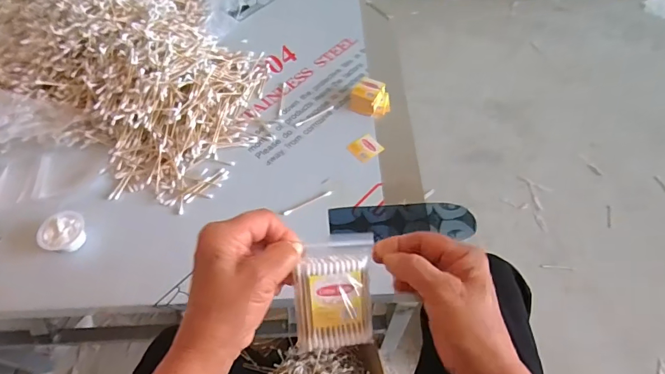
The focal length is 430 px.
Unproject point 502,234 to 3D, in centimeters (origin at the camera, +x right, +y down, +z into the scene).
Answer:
(43.5, 12.2, 108.6)

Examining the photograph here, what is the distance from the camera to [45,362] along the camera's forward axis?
899 mm

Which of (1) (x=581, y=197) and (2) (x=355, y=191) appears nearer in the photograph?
(2) (x=355, y=191)

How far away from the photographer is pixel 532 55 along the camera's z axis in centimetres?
140.8

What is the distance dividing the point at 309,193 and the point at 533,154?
0.920 meters

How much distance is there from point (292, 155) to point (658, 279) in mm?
947

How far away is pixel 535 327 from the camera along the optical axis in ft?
3.421

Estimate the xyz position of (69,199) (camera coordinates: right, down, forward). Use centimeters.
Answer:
(-36.6, 1.8, 59.3)

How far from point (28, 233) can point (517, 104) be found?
1.163 m

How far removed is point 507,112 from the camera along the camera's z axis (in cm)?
121.1

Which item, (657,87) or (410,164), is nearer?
(410,164)

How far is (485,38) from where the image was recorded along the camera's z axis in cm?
147.8

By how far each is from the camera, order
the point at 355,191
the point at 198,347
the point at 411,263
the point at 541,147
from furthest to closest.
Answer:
1. the point at 541,147
2. the point at 355,191
3. the point at 411,263
4. the point at 198,347

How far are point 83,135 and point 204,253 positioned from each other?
0.460m

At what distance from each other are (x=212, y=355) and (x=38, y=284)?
1.276 ft

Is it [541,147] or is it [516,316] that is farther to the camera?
[541,147]

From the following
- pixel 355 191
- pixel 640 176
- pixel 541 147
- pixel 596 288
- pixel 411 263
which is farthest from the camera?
pixel 541 147

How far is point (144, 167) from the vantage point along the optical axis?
0.609 metres

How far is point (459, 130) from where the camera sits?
52.58 inches

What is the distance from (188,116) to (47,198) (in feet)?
0.731

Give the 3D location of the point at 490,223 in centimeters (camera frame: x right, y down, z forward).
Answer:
(41.5, 9.5, 111.7)

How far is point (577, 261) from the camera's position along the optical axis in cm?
107.4

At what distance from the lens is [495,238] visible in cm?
108.9
